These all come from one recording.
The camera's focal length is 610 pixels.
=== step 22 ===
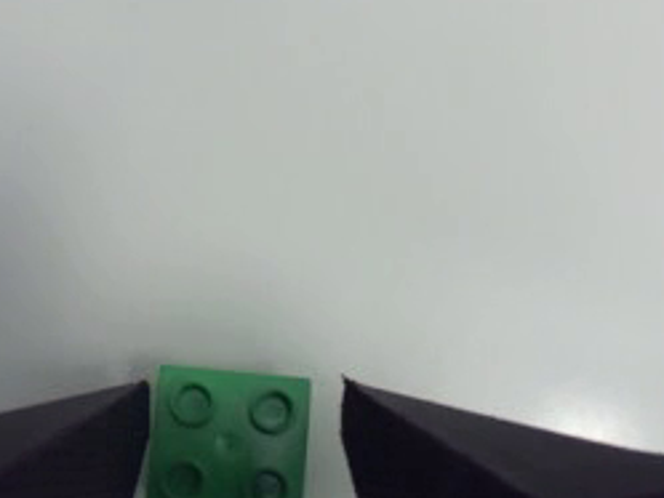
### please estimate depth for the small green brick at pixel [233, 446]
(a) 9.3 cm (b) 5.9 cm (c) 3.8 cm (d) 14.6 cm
(d) 14.6 cm

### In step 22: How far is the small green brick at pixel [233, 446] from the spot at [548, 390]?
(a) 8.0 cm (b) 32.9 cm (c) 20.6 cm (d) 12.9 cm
(a) 8.0 cm

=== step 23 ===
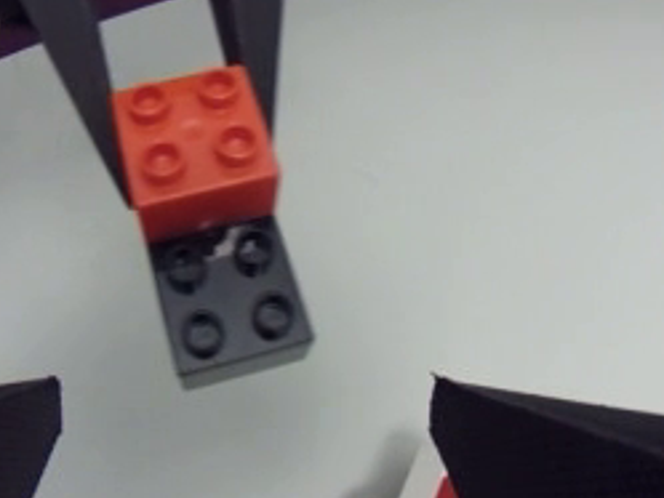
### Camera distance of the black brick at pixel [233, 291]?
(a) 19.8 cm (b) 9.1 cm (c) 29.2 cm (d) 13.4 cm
(d) 13.4 cm

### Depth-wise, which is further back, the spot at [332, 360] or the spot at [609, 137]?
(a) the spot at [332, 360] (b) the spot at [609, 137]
(b) the spot at [609, 137]

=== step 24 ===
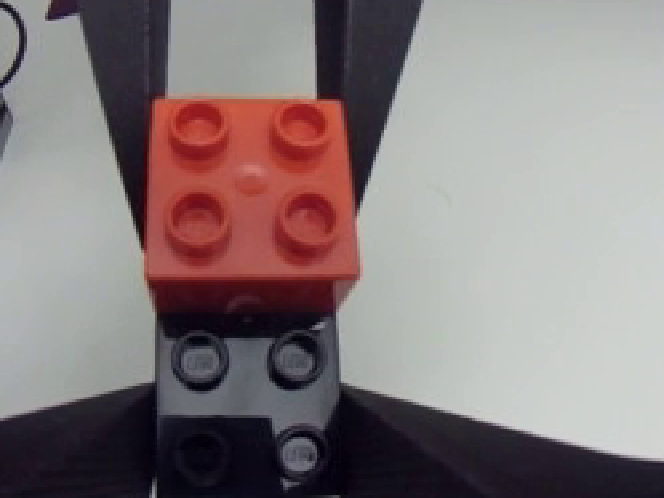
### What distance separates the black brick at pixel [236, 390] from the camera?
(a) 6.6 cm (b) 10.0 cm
(b) 10.0 cm

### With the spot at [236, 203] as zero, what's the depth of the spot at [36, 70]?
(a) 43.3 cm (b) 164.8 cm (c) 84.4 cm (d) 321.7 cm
(a) 43.3 cm

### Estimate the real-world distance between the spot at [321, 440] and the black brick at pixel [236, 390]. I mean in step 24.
1.7 cm

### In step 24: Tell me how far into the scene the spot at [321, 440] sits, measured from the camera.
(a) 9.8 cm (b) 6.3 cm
(a) 9.8 cm

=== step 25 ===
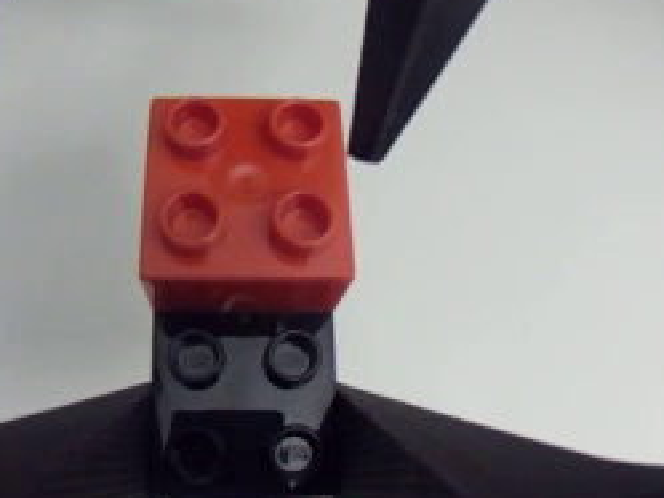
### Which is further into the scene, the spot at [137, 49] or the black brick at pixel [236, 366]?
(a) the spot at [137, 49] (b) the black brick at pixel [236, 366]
(a) the spot at [137, 49]

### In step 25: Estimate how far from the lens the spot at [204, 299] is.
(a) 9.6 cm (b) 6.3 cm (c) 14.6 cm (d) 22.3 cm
(a) 9.6 cm

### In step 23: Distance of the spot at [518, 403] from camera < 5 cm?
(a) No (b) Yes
(a) No

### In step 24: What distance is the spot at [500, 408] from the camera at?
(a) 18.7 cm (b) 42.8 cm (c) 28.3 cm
(c) 28.3 cm

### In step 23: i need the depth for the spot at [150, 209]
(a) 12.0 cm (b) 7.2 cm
(a) 12.0 cm

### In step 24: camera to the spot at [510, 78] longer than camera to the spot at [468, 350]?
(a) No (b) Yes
(b) Yes

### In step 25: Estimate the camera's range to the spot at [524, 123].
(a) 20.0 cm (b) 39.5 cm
(b) 39.5 cm

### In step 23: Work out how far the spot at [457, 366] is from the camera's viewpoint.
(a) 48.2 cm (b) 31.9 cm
(b) 31.9 cm

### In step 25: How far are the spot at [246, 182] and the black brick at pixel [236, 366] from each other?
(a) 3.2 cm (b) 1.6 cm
(a) 3.2 cm

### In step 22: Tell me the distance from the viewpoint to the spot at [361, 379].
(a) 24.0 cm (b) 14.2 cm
(b) 14.2 cm

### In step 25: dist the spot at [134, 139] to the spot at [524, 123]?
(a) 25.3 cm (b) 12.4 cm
(a) 25.3 cm

